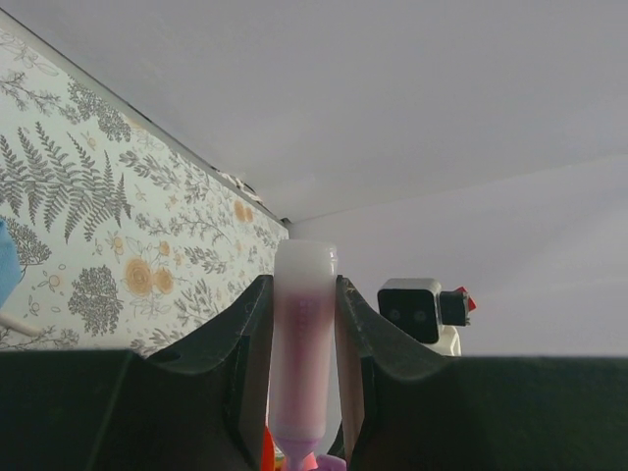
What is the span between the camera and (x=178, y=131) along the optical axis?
53.5 cm

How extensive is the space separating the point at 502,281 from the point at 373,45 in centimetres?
57.9

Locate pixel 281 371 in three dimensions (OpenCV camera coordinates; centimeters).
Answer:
(-0.9, 5.0, 14.5)

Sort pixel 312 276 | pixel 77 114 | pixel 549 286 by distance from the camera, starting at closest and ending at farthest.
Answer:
pixel 312 276 → pixel 77 114 → pixel 549 286

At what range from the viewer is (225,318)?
9.8 cm

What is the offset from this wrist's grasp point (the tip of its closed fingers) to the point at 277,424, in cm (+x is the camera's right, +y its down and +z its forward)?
(-1.0, 5.3, -0.2)

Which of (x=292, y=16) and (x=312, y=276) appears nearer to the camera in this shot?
(x=312, y=276)

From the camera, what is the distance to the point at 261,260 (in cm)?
71.9

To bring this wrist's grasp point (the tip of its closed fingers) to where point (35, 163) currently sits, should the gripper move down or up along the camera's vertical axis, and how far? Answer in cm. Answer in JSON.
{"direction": "up", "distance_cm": 7.9}

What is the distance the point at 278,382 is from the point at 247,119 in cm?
45.2

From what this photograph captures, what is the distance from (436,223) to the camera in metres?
0.857

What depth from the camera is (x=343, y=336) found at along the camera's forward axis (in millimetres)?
102

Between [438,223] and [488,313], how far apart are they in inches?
8.50

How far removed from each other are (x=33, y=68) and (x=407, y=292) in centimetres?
35.7

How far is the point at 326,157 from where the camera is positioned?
66.8cm

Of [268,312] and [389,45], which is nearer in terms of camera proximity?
[268,312]

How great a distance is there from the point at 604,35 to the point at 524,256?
451mm

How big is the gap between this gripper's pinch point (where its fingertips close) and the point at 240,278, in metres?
0.485

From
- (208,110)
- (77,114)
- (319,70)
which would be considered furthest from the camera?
(208,110)

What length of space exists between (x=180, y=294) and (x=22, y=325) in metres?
0.195

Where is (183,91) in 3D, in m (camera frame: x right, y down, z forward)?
(-0.148, -0.178, 0.462)

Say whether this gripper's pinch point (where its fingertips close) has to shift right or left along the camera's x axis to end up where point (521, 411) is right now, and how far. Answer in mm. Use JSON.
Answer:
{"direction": "right", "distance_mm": 19}

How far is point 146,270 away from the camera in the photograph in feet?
1.342

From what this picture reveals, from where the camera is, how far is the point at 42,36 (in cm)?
35.3

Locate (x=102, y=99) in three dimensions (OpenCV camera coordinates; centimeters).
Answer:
(-21.1, -14.4, 39.4)

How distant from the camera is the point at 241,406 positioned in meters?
0.073
